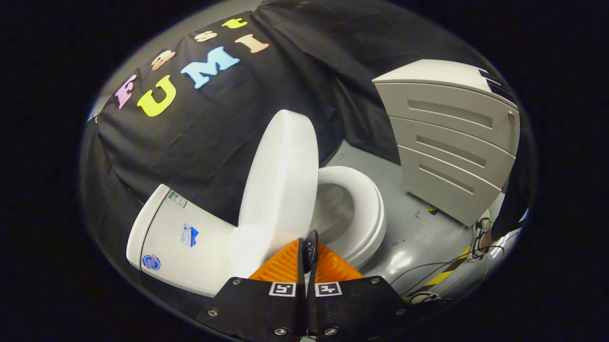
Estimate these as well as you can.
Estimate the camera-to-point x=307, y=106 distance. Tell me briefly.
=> Somewhere near 0.989 m.
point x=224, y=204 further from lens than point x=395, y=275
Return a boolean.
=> True
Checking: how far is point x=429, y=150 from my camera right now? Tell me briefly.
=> The camera is 0.326 m from point x=429, y=150.
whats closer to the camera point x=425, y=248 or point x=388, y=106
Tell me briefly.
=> Point x=388, y=106 is closer to the camera.
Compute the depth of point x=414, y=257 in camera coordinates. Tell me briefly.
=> Depth: 0.423 m.
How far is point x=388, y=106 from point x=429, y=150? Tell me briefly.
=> They're about 0.178 m apart.
